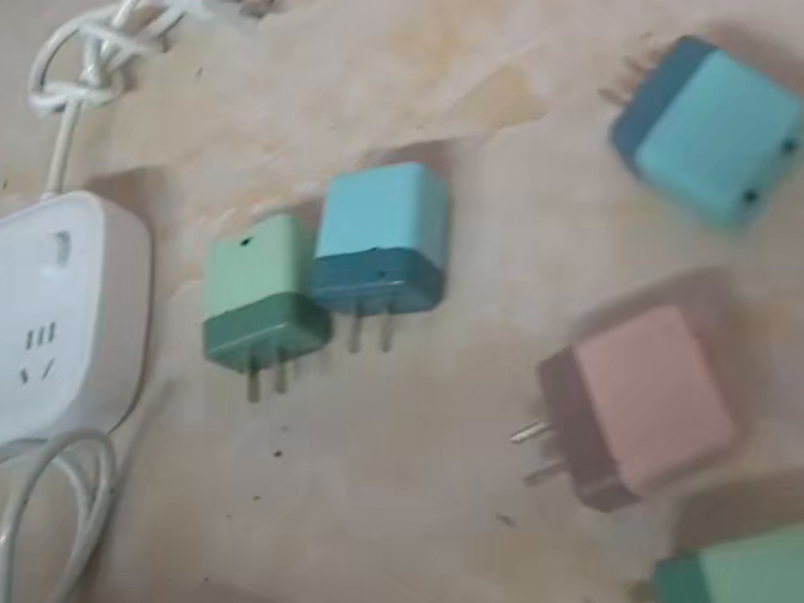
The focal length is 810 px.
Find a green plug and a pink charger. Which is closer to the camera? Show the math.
Green plug: pixel (265, 323), depth ≈ 28.2 cm
Pink charger: pixel (642, 423), depth ≈ 21.4 cm
Comparison: 21.4 < 28.2
Closer to the camera: pink charger
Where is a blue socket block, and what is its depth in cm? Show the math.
Position in the image: (706, 132)
Opposite edges: (641, 85), (781, 178)
Apparent span = √((781 − 641)² + (178 − 85)²) = 168 px
Real span ≈ 4.9 cm
Distance = focal length × real span ÷ apparent span = 810 × 4.9 ÷ 168 = 23.6 cm
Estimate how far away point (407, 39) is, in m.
0.34
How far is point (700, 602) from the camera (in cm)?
19.3
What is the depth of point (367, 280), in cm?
26.9
